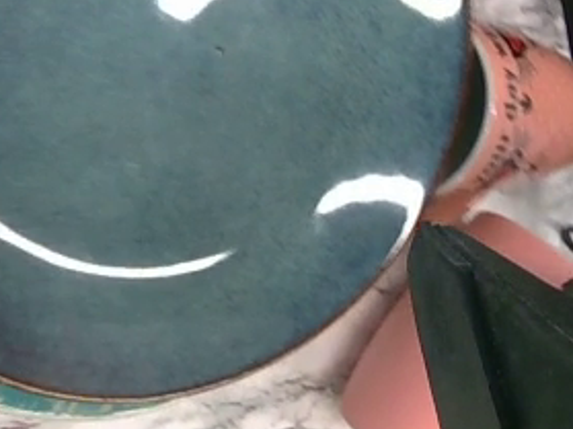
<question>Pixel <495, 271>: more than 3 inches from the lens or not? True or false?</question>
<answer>true</answer>
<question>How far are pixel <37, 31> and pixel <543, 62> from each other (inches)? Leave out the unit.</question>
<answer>7.2</answer>
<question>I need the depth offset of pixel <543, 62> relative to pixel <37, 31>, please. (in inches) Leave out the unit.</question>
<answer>2.9</answer>
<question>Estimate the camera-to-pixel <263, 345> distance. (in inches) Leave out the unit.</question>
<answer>10.9</answer>
